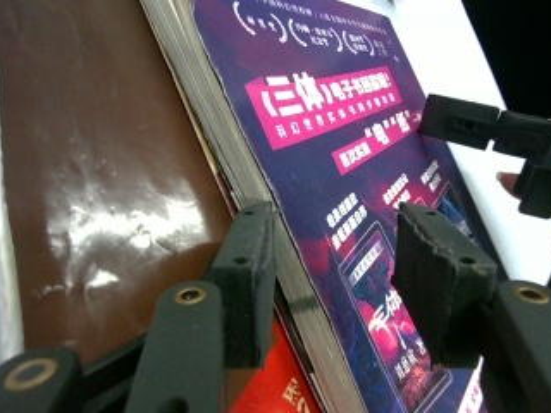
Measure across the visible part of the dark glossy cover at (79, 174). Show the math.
True size ≈ 5.2 cm
Endpoints: (6, 185), (204, 158)
Size in pixels = √((204 - 6)² + (185 - 158)²) = 200 px
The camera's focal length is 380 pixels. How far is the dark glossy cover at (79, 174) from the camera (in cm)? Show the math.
Distance from the camera = focal length × true size / size in pixels = 380 × 5.2 / 200 = 9.9 cm
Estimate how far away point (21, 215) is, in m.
0.080
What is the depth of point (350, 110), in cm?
18.6
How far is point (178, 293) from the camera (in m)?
0.066
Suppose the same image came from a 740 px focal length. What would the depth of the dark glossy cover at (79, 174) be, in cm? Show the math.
Distance from the camera = focal length × true size / size in pixels = 740 × 5.2 / 200 = 19.2 cm
